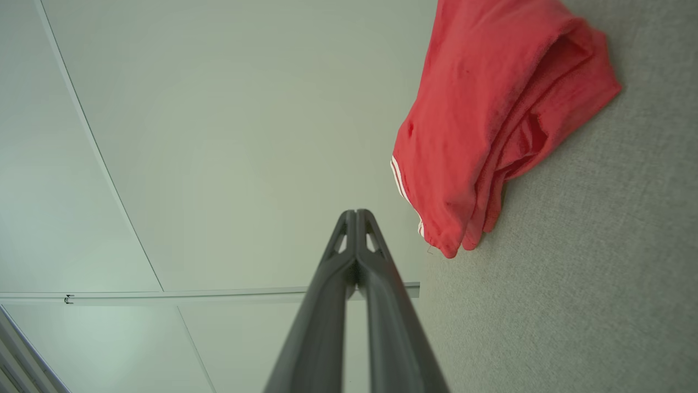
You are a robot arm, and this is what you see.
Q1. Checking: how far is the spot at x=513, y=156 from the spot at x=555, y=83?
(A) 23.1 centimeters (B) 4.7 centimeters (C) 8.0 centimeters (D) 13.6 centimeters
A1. B

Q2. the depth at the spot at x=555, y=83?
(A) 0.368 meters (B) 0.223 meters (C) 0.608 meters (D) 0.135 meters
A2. D

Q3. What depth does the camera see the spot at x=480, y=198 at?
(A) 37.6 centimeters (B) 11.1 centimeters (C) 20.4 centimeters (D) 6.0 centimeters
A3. C

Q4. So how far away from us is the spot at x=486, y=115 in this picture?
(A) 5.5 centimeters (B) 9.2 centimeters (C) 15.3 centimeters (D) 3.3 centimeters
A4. C

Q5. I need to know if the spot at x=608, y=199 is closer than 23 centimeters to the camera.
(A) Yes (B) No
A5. A

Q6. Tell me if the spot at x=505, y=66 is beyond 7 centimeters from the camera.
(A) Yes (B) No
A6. A

